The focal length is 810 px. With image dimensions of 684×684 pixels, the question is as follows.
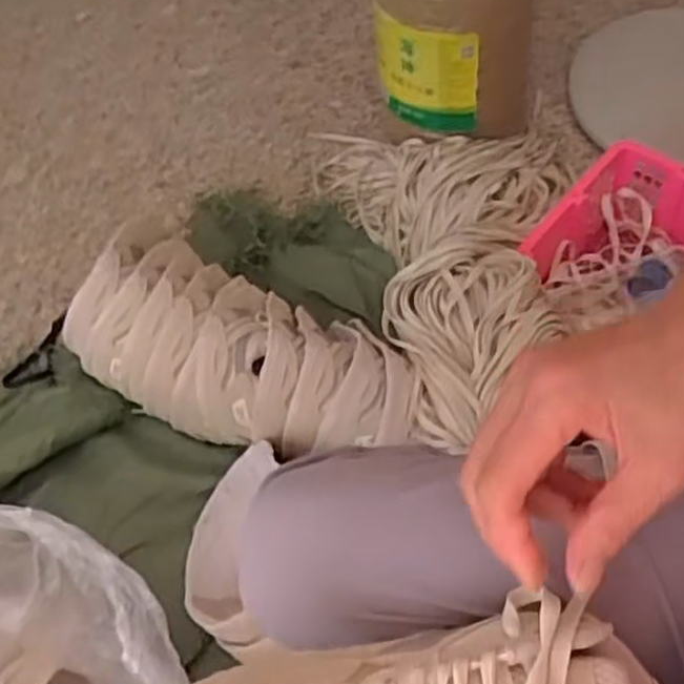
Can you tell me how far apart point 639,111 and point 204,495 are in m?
0.902

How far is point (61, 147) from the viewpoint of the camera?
1.206 m

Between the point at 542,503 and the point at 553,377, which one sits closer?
the point at 553,377

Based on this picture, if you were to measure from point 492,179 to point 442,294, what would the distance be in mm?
319

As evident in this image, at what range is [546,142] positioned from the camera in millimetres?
1261

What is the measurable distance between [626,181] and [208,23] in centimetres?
69.9

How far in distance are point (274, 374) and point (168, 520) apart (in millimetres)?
208

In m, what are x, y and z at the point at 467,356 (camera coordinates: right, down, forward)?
(0.130, 0.016, 0.824)

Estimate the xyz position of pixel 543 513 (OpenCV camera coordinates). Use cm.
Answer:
(8.7, 7.3, 33.4)

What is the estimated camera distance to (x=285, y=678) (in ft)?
1.134

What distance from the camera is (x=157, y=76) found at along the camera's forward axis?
128.3 centimetres

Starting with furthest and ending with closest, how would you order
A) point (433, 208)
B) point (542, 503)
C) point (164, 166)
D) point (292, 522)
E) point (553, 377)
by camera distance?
point (164, 166) > point (433, 208) > point (292, 522) > point (542, 503) > point (553, 377)

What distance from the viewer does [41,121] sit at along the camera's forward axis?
4.040 ft

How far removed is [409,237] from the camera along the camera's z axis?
1083 millimetres

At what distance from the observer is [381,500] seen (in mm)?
398

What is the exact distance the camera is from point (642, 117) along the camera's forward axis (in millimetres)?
1263

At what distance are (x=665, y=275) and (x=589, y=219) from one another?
14.6 cm

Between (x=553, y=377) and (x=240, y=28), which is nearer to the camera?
(x=553, y=377)

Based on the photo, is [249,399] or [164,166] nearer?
[249,399]

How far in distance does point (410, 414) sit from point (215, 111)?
0.658 meters

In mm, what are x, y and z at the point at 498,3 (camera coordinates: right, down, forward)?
(203, -427, 1053)

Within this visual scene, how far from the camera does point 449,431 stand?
0.777 meters

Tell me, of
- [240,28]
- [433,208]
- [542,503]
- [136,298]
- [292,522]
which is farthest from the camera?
[240,28]
